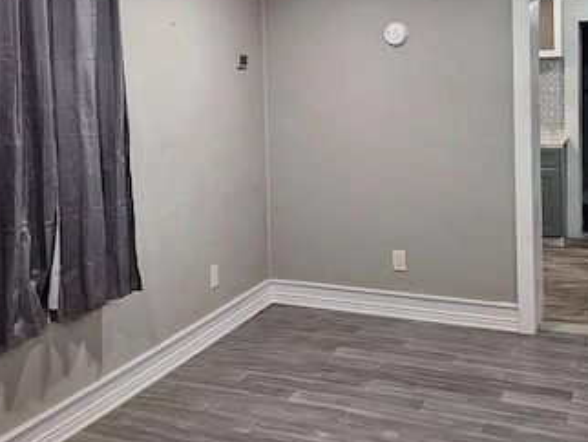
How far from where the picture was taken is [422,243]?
5036mm

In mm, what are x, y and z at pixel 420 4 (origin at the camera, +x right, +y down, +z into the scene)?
(740, -1265, 4767)

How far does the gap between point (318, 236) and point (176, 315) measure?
1266mm

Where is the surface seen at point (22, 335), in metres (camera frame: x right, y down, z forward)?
(-1.07, 0.45, 3.21)

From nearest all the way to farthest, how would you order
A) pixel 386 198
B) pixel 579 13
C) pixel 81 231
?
pixel 81 231 < pixel 386 198 < pixel 579 13

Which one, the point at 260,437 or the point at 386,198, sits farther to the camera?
the point at 386,198

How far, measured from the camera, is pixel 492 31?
4.64 m

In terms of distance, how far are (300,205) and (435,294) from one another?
101cm

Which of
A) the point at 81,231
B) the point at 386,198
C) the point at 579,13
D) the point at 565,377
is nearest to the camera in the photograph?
the point at 81,231

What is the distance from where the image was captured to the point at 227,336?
484cm

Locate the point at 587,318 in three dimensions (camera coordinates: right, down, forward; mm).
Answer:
(1744, 572, 5128)

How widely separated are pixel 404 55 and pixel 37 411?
2857mm

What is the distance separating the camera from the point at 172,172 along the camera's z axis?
432 cm

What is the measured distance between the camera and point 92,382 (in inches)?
149

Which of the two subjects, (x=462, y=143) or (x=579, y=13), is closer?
(x=462, y=143)

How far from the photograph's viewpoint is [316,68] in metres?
5.12

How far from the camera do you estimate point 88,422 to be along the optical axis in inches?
146

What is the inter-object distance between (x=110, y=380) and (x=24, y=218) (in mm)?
1091

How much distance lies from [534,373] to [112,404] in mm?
2067

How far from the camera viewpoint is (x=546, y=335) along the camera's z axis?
15.8 ft

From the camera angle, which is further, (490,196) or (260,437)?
(490,196)

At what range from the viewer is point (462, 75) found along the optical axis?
4.75 meters

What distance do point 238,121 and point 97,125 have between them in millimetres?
1532
